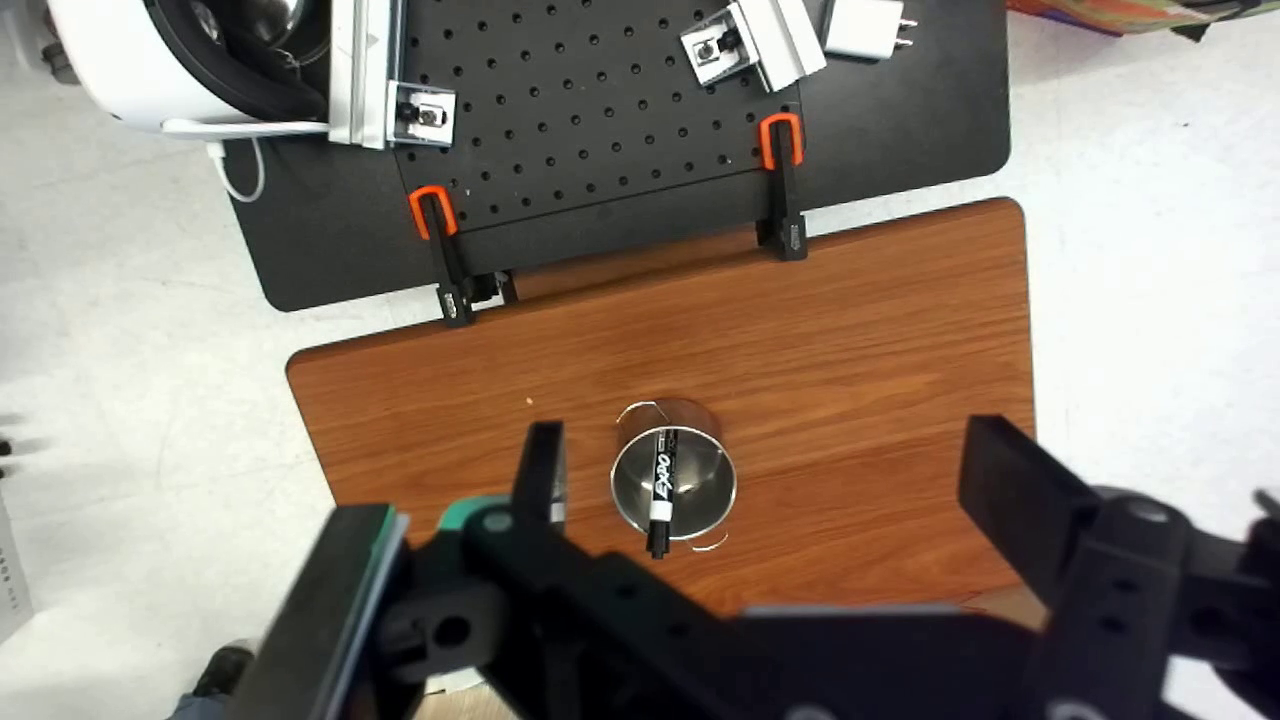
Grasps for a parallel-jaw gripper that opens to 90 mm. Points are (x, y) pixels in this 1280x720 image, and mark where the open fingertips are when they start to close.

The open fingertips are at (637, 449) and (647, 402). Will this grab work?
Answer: No

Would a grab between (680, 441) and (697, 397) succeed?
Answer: Yes

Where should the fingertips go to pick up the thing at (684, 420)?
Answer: [[664, 443], [666, 387]]

